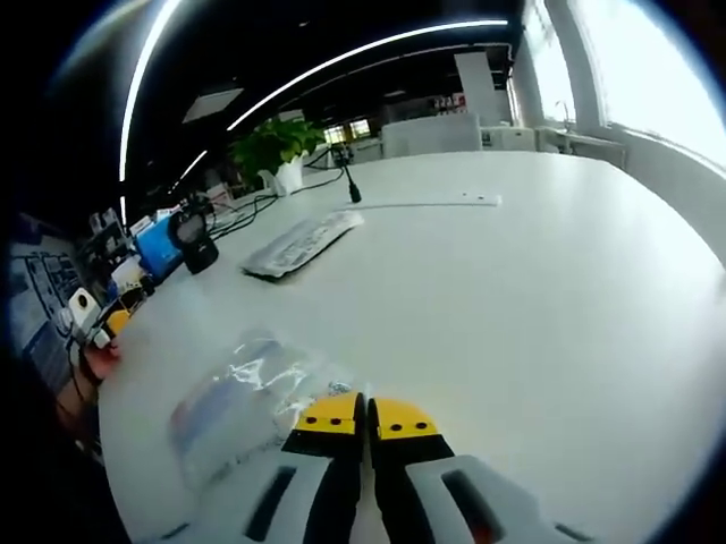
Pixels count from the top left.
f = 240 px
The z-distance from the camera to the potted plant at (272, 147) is 69 cm.
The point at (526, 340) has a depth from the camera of 13 cm.
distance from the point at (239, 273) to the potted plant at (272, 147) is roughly 61 cm
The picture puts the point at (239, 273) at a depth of 32 cm.
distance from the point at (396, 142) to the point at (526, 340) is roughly 106 cm
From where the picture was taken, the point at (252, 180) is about 78 cm away.
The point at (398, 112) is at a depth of 448 cm.
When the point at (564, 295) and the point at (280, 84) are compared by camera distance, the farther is the point at (280, 84).
